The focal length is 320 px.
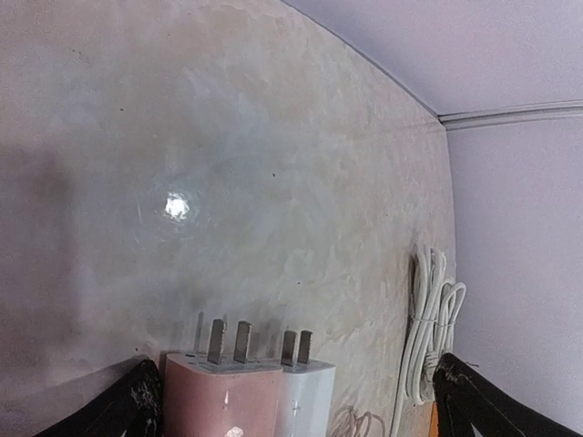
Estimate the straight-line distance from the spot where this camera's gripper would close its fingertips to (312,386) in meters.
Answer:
0.04

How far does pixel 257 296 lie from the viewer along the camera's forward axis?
0.457 ft

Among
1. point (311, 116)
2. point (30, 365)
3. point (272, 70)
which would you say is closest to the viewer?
point (30, 365)

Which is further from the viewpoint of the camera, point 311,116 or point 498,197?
point 498,197

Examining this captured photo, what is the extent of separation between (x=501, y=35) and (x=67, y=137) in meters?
0.35

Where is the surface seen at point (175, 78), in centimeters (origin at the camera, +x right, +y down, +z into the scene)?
(-4.4, -5.3, 10.8)

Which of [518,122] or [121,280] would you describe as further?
[518,122]

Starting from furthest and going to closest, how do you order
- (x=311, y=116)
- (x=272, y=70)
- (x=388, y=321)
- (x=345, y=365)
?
(x=388, y=321) > (x=345, y=365) > (x=311, y=116) > (x=272, y=70)

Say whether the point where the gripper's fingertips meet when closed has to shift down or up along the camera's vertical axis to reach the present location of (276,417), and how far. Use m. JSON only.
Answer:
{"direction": "down", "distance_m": 0.023}

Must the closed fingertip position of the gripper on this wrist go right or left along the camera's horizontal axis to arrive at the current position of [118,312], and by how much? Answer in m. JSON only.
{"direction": "left", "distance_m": 0.056}

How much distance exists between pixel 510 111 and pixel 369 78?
45.8 centimetres

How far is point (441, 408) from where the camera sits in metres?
0.08

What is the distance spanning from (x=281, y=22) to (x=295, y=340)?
0.576 ft

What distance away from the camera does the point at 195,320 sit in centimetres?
11.2

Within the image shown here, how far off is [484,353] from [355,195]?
25.42 inches

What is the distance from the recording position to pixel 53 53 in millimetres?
70

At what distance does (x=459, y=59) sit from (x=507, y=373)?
0.68 m

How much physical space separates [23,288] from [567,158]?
0.76 metres

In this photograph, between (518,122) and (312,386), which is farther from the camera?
(518,122)

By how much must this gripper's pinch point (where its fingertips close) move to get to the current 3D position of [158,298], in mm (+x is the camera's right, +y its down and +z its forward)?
(-47, -24, 7)

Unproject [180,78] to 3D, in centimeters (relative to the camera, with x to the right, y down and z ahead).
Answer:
(-4.3, -5.3, 11.0)

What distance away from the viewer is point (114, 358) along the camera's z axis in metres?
0.09

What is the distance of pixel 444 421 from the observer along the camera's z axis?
81mm

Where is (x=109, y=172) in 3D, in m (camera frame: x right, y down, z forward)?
(-0.057, -0.015, 0.089)

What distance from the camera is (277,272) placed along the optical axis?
151 millimetres

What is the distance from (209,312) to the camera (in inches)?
4.65

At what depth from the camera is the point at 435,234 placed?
16.57 inches
